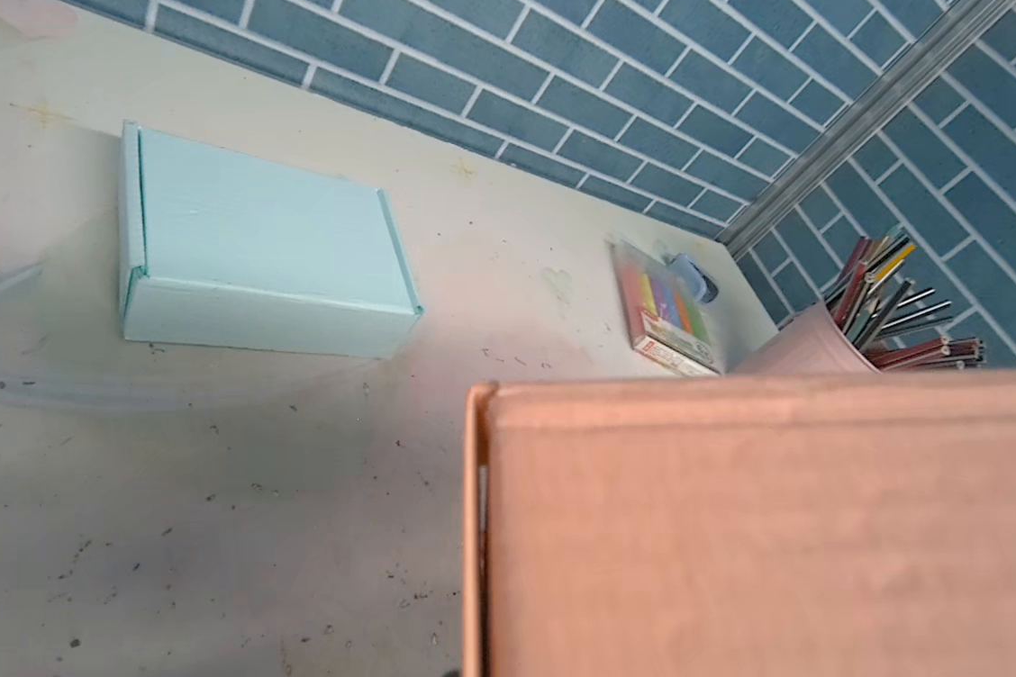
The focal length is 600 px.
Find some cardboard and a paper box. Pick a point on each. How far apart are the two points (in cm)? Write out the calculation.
Cardboard: pixel (990, 600), depth ≈ 6.2 cm
Paper box: pixel (264, 256), depth ≈ 32.1 cm
Difference across the image ≈ 18.2 cm
Depth difference = 32.1 − 6.2 = 25.9 cm
Distance = √(difference across the image² + depth difference²) = √(18.2² + 25.9²) = 31.7 cm
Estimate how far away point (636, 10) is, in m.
0.590
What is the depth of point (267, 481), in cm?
29.6
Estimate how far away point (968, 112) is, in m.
0.702
